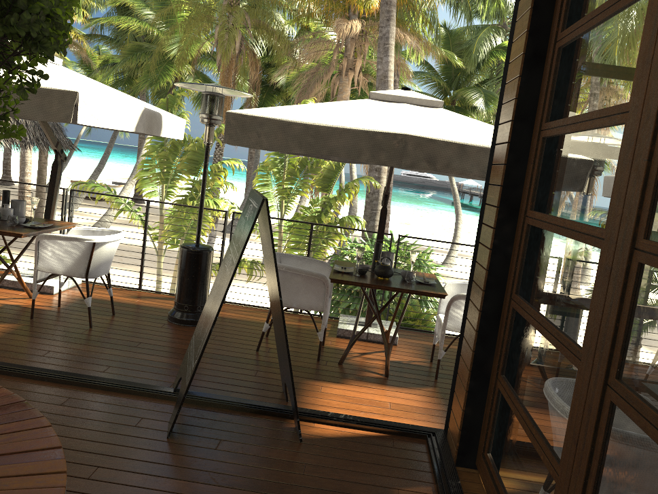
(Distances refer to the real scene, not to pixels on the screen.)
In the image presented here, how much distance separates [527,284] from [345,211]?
50968mm

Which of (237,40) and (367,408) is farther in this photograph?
(237,40)

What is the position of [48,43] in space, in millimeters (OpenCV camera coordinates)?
(-658, -476, 1409)

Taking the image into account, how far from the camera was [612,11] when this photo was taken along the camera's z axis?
235 centimetres

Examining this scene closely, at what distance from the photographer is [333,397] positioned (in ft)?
14.0

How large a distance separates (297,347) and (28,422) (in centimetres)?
316

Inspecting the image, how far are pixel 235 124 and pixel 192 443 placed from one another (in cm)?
198

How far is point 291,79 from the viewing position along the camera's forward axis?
30.0 metres

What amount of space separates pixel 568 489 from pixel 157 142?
11.3 m

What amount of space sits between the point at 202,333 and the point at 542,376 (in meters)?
1.93

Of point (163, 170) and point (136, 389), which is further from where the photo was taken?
point (163, 170)

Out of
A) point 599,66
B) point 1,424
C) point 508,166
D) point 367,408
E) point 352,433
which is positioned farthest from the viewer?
point 367,408

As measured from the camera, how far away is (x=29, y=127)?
55.4 feet

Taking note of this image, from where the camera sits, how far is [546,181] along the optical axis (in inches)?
116

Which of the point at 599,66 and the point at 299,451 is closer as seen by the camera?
the point at 599,66

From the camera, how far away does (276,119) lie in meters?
3.91

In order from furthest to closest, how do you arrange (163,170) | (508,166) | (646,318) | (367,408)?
1. (163,170)
2. (367,408)
3. (508,166)
4. (646,318)

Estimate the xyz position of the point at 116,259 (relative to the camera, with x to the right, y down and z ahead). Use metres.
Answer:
(-6.32, 0.38, 17.95)

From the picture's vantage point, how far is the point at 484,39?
30.3m

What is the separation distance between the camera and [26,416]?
90.9 inches

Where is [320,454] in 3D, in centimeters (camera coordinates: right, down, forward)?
(-5, 117, 341)

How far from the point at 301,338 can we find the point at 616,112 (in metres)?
3.87

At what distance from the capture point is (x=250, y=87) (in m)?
20.4
